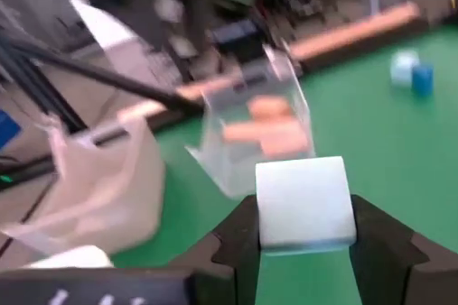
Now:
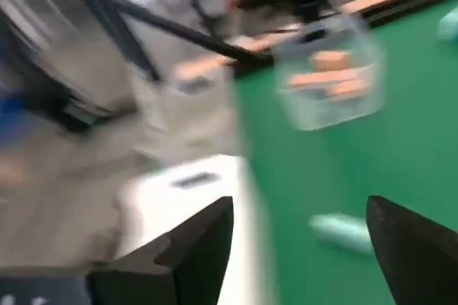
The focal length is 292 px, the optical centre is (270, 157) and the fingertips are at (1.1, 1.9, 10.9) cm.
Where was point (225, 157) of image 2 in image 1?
[93, 248]
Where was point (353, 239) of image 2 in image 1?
out of view
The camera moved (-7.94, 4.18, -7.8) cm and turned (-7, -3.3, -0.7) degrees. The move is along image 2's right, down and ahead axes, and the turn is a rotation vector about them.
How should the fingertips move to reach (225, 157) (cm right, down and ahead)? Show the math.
Same point in image 1: (93, 248)
Lens distortion: small
With the camera's turn undone = (93, 248) rotated by (7, 3.3, 0.7) degrees = (119, 206)
Parallax in x = 119 - 225 = -106 px
Pixels from centre = 119 - 270 = -151 px
Depth = (focal length × move right - pixels from centre × move ahead) / parallax = (292 × (-7.94) - (-151) × (-7.8)) / (-106) = (-2318.48 - 1177.8) / (-106) = -3496.28 / (-106) = 33.0 cm
Right of the camera = (x - centre x) × depth / focal length = (225 - 270) × 33.0 / 292 = -5.1 cm
Down from the camera = (y - centre y) × depth / focal length = (157 - 157) × 33.0 / 292 = 0.0 cm
Offset = (right, down, depth) - fingertips = (-5.1, 0.0, 33.0) - (1.1, 1.9, 10.9) = (-6.2, -1.9, 22.1) cm
If I closed now, would that point be between the fingertips? no
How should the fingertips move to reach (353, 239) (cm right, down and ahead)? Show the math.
Same point in image 1: out of view, so can't triangulate
Depth ≈ 27.7 cm
Right of the camera = (x - centre x) × depth / focal length = (353 - 270) × 27.7 / 292 = 7.9 cm
Down from the camera = (y - centre y) × depth / focal length = (239 - 157) × 27.7 / 292 = 7.8 cm
Offset = (right, down, depth) - fingertips = (7.9, 7.8, 27.7) - (1.1, 1.9, 10.9) = (6.8, 5.9, 16.8) cm
If I closed now, would that point be between the fingertips? no
